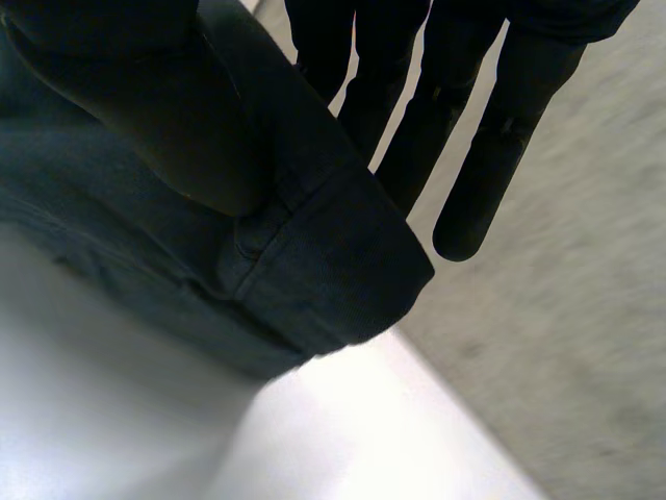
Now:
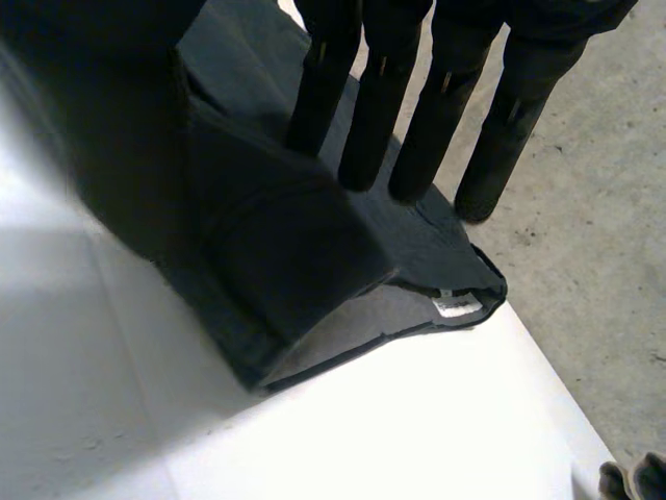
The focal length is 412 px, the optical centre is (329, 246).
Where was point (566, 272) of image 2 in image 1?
[509, 379]
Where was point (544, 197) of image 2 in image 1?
[475, 312]
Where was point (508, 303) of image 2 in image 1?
[466, 415]
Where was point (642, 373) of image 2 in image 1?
[597, 467]
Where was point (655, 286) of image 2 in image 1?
[584, 384]
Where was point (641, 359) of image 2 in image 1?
[592, 454]
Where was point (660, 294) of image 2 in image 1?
[590, 390]
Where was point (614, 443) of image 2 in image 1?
out of view
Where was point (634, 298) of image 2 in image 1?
[571, 396]
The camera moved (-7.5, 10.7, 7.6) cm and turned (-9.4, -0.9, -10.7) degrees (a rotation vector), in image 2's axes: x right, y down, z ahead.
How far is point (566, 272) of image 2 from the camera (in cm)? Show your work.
Match in image 1: (509, 379)
Lens distortion: small
With the camera's turn undone = (509, 379) rotated by (9.4, 0.9, 10.7) degrees = (488, 338)
Shift in x = 488 - 566 = -78 px
Pixels from centre = 488 - 329 = 159 px
Depth = (focal length × move right - pixels from centre × move ahead) / shift = (412 × (-7.5) - 159 × 7.6) / (-78) = (-3090 - 1208.4) / (-78) = -4298.4 / (-78) = 55.1 cm
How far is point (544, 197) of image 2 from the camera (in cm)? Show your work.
Match in image 1: (475, 312)
Lens distortion: small
With the camera's turn undone = (475, 312) rotated by (9.4, 0.9, 10.7) degrees = (471, 271)
Shift in y = 271 - 197 = 74 px
Pixels from centre = 271 - 246 = 25 px
Depth = (focal length × move down - pixels from centre × move ahead) / shift = (412 × 10.7 - 25 × 7.6) / 74 = (4408.4 - 190) / 74 = 4218.4 / 74 = 57.0 cm
